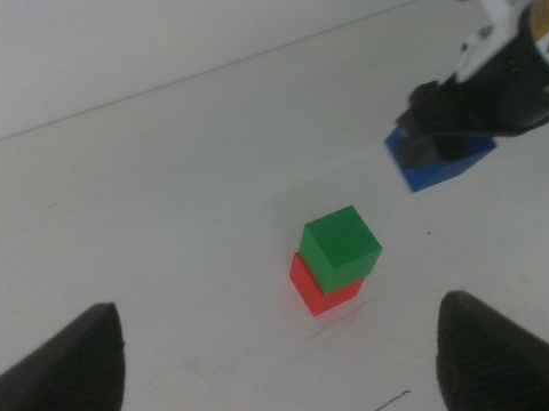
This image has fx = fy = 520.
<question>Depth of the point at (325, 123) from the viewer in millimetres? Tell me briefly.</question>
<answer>About 662 mm.</answer>
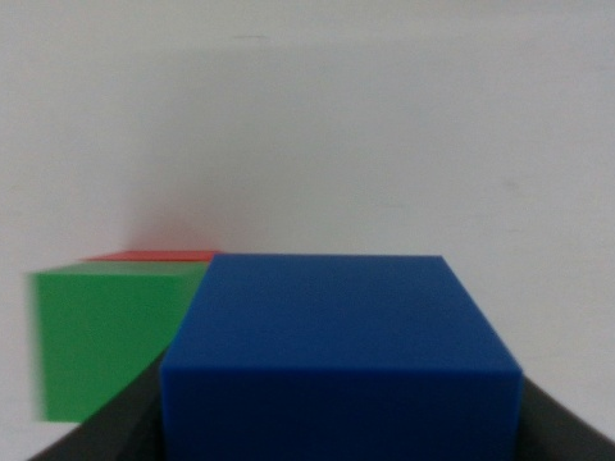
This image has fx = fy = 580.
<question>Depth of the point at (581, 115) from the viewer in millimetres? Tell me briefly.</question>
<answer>About 284 mm.</answer>
